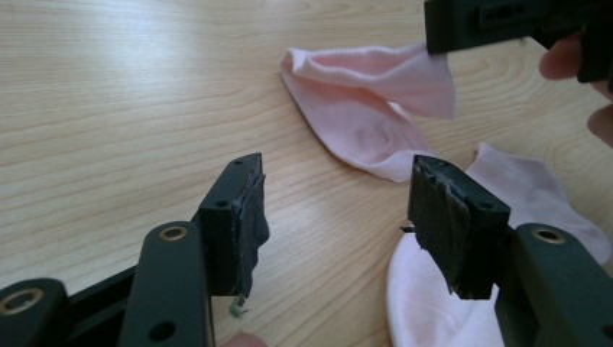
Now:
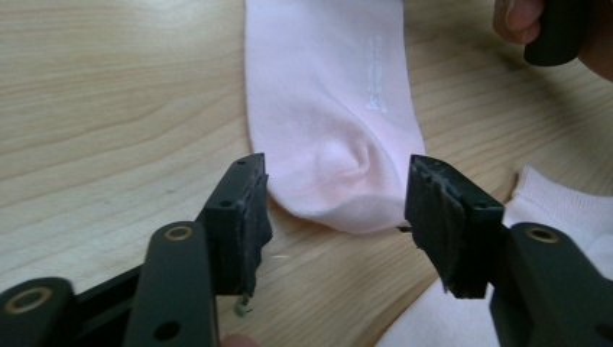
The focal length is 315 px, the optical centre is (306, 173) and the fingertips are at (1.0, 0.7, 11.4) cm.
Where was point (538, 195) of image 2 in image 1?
[492, 161]
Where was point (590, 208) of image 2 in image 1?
[526, 168]
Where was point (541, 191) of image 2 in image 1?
[493, 159]
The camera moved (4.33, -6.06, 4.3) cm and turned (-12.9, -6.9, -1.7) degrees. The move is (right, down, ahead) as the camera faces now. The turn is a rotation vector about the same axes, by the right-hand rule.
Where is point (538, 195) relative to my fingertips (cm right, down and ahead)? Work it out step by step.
Same point in image 1: (492, 161)
Lens distortion: small
With the camera's turn undone = (492, 161) rotated by (12.9, 6.9, 1.7) degrees = (557, 91)
Parallax in y = 91 − 195 = -104 px
Pixels from centre = 91 − 173 = -82 px
Depth = (focal length × move down − pixels from centre × move ahead) / parallax = (315 × (-6.06) − (-82) × 4.3) / (-104) = (-1908.9 − (-352.6)) / (-104) = -1556.3 / (-104) = 15.0 cm
Right of the camera ≈ 11.2 cm
Down from the camera ≈ 1.1 cm
From the fingertips = (right, down, depth) − fingertips = (11.2, 1.1, 15.0) − (1.0, 0.7, 11.4) = (10.2, 0.4, 3.6) cm
Is that point where the fingertips would close? no
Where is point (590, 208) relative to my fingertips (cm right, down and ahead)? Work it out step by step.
Same point in image 1: (526, 168)
Lens distortion: small
With the camera's turn undone = (526, 168) rotated by (12.9, 6.9, 1.7) degrees = (597, 99)
Parallax in y = 99 − 208 = -109 px
Pixels from centre = 99 − 173 = -74 px
Depth = (focal length × move down − pixels from centre × move ahead) / parallax = (315 × (-6.06) − (-74) × 4.3) / (-109) = (-1908.9 − (-318.2)) / (-109) = -1590.7 / (-109) = 14.6 cm
Right of the camera ≈ 13.3 cm
Down from the camera ≈ 1.7 cm
From the fingertips = (right, down, depth) − fingertips = (13.3, 1.7, 14.6) − (1.0, 0.7, 11.4) = (12.3, 1.0, 3.2) cm
Is that point where the fingertips would close? no
